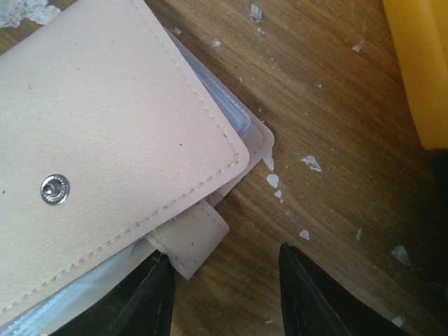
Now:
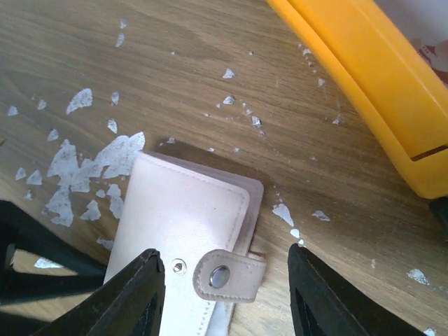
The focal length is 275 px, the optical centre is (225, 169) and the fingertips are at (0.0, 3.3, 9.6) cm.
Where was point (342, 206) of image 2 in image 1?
[340, 156]
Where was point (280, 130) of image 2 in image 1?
[286, 36]
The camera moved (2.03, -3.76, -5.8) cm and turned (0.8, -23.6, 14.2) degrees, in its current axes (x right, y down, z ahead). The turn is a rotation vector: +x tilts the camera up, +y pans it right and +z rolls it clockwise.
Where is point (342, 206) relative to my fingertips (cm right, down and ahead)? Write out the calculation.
Same point in image 1: (340, 156)
Lens distortion: small
Corrected for the turn = (340, 156) rotated by (-0.8, 23.6, -14.2) degrees = (501, 102)
Parallax in x = 501 - 342 = 159 px
Pixels from centre = 501 - 225 = 276 px
Depth = (focal length · move right - pixels from centre · move ahead) / parallax = (275 · 2.03 - 276 · (-5.8)) / 159 = (558.25 - (-1600.8)) / 159 = 2159.05 / 159 = 13.6 cm
Right of the camera = (x - centre x) · depth / focal length = (342 - 225) · 13.6 / 275 = 5.8 cm
Down from the camera = (y - centre y) · depth / focal length = (206 - 169) · 13.6 / 275 = 1.8 cm
From the fingertips = (right, down, depth) - fingertips = (5.8, 1.8, 13.6) - (0.0, 3.3, 9.6) = (5.8, -1.5, 4.0) cm
Between the fingers? no
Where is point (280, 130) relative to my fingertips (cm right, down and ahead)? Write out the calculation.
Same point in image 1: (286, 36)
Lens distortion: small
Corrected for the turn = (286, 36) rotated by (-0.8, 23.6, -14.2) degrees = (379, -10)
Parallax in y = -10 - 130 = -140 px
Pixels from centre = -10 - 169 = -179 px
Depth = (focal length · move down - pixels from centre · move ahead) / parallax = (275 · (-3.76) - (-179) · (-5.8)) / (-140) = (-1034 - 1038.2) / (-140) = -2072.2 / (-140) = 14.8 cm
Right of the camera = (x - centre x) · depth / focal length = (280 - 225) · 14.8 / 275 = 3.0 cm
Down from the camera = (y - centre y) · depth / focal length = (130 - 169) · 14.8 / 275 = -2.1 cm
From the fingertips = (right, down, depth) - fingertips = (3.0, -2.1, 14.8) - (0.0, 3.3, 9.6) = (3.0, -5.4, 5.2) cm
Between the fingers? no
